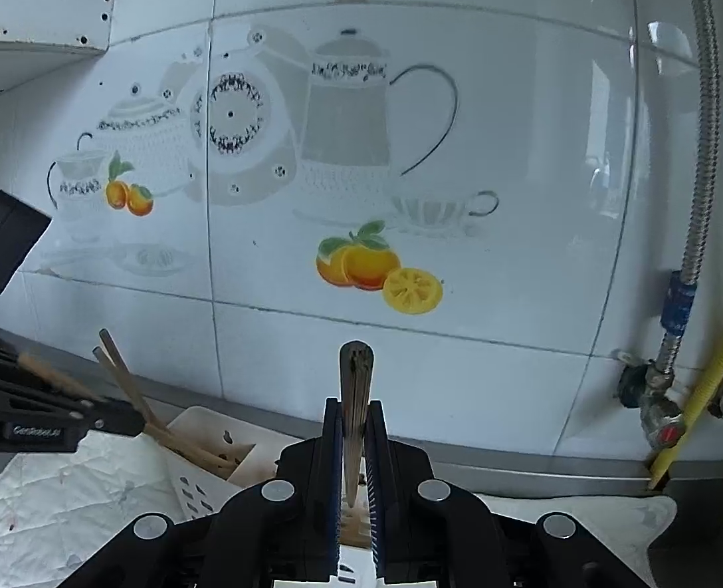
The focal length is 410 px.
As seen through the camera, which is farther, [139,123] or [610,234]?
[139,123]

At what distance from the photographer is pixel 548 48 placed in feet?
0.747

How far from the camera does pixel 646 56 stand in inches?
8.20

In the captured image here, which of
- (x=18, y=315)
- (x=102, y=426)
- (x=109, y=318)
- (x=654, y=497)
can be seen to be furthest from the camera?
(x=18, y=315)

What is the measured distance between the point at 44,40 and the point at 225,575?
38.5cm

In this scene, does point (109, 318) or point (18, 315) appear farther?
point (18, 315)

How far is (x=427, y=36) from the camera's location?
24.4 centimetres

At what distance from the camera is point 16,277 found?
1.374ft

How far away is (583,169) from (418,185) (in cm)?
12.2

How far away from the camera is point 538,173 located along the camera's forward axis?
261mm

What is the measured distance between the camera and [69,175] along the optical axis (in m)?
0.342

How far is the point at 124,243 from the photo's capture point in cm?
35.5

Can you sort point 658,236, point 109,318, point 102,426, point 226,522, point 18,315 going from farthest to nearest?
point 18,315 > point 109,318 > point 658,236 > point 102,426 > point 226,522

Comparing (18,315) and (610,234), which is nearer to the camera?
(610,234)

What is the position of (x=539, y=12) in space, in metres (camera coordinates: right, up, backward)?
(0.127, 0.200, -0.219)

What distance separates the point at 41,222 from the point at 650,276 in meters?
0.382

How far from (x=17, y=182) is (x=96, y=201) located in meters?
0.168

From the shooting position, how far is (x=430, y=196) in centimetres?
28.4

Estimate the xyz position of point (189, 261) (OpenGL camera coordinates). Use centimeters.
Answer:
(-15.4, 3.0, -34.4)

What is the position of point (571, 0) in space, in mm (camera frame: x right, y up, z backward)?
(152, 212, -209)

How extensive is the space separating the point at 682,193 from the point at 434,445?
11.97 inches

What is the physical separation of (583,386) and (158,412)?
0.421 meters

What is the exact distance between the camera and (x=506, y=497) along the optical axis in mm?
329
